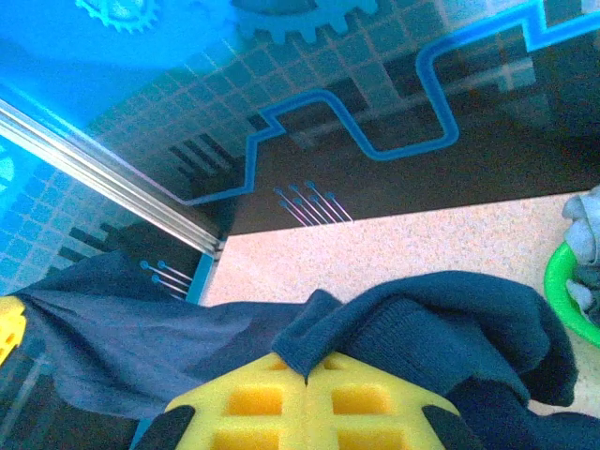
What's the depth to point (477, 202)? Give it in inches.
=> That's 22.5 in.
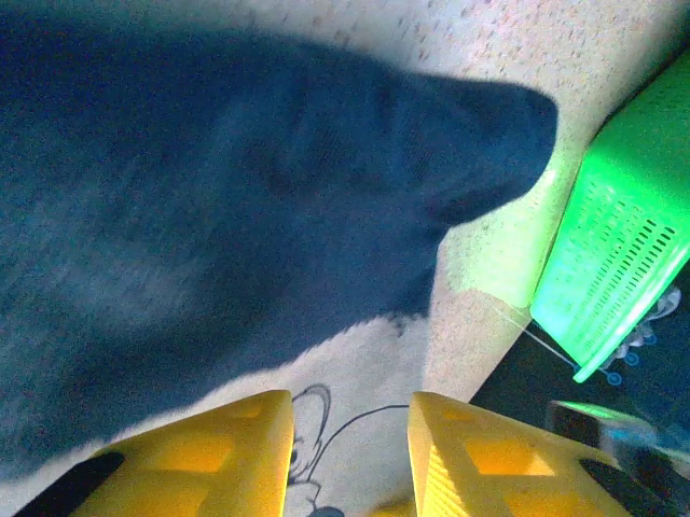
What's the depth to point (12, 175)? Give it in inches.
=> That's 3.2 in.
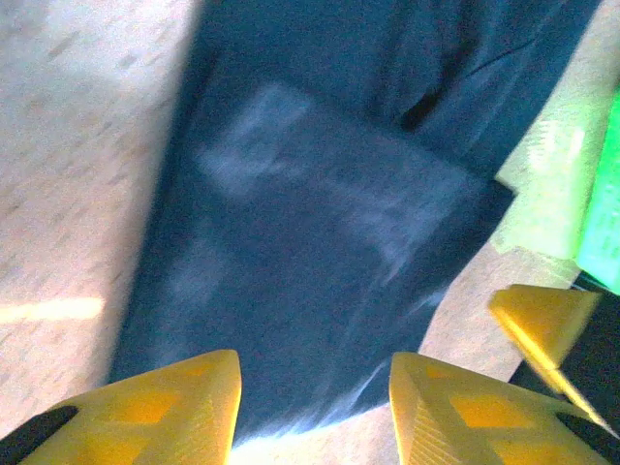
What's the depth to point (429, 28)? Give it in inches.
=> That's 6.2 in.
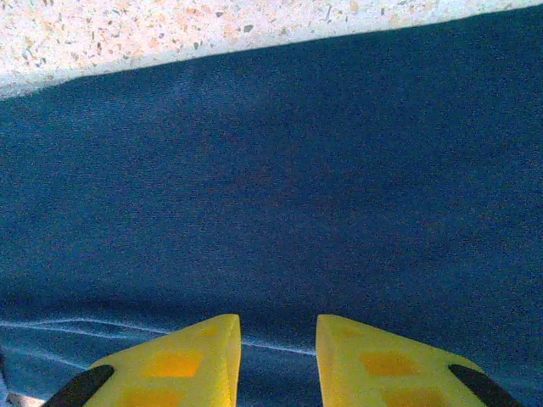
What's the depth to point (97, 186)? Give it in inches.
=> That's 6.0 in.
